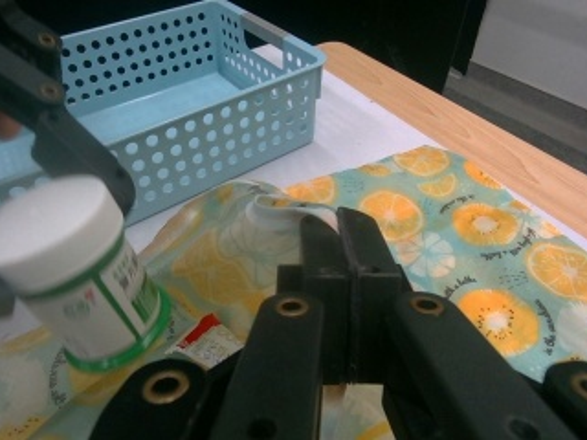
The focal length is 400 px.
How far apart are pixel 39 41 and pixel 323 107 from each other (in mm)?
324

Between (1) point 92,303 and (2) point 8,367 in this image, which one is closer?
(1) point 92,303

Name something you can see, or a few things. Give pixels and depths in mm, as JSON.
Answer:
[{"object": "orange-print bag", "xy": [498, 266], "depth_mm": 267}]

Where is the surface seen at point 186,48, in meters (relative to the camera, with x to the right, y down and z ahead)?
(-0.124, -0.198, 0.460)

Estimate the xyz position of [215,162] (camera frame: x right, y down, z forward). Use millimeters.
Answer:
(-64, -48, 328)

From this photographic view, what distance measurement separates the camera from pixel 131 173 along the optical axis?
0.943 ft

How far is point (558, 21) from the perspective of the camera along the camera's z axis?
1.343 metres

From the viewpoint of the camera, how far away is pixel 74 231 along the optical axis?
10.7 centimetres

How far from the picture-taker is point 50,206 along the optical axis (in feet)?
0.380

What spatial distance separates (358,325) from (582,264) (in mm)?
253

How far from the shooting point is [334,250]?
9.2 centimetres

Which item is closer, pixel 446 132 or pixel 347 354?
pixel 347 354

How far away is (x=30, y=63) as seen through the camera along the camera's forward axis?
14.0cm

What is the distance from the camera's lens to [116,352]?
0.140 metres

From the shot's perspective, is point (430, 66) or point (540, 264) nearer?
point (540, 264)

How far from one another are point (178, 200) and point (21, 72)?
0.205 m

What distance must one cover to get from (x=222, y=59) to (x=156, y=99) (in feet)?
0.306

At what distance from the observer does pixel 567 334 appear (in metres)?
0.231
